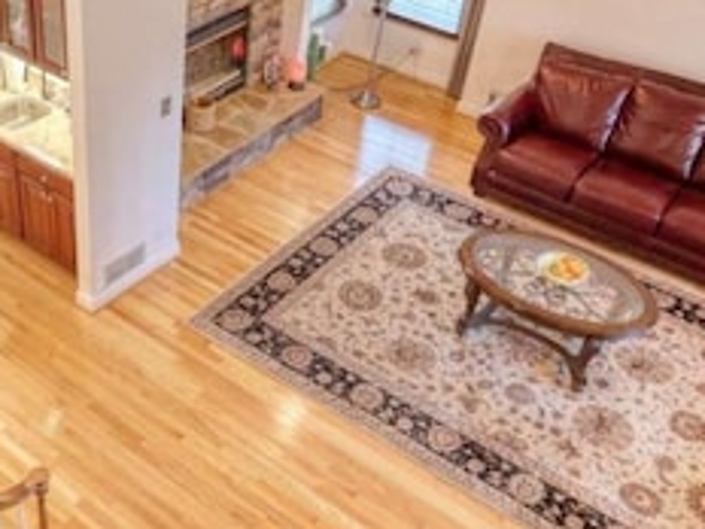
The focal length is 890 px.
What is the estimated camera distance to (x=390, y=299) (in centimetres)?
592

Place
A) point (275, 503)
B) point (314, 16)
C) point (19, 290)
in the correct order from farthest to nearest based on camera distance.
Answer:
point (314, 16) > point (19, 290) > point (275, 503)

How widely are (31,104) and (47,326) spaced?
4.96 ft

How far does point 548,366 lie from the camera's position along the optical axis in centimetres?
564

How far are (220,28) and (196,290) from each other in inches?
87.9

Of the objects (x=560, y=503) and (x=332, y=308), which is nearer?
(x=560, y=503)

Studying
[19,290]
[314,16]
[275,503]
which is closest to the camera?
[275,503]

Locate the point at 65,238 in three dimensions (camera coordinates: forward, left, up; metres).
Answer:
(5.42, 1.83, 0.16)

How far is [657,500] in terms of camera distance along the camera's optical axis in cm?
498

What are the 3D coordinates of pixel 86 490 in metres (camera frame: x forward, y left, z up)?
(4.32, 1.35, -1.14)

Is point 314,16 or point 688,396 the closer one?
point 688,396

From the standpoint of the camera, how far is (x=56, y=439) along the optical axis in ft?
14.9

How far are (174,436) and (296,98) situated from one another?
358cm

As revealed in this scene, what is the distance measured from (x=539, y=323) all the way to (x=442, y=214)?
169 cm

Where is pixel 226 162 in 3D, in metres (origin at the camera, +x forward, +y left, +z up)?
(6.65, 0.98, 0.77)

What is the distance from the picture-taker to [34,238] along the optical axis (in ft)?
18.5

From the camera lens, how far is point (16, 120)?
5481 mm

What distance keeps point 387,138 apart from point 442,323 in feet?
7.67

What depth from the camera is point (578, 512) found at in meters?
4.82

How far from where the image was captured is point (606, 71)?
7074 millimetres

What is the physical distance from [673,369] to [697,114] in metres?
1.97

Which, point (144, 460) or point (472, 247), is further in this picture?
point (472, 247)

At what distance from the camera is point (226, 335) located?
17.7ft
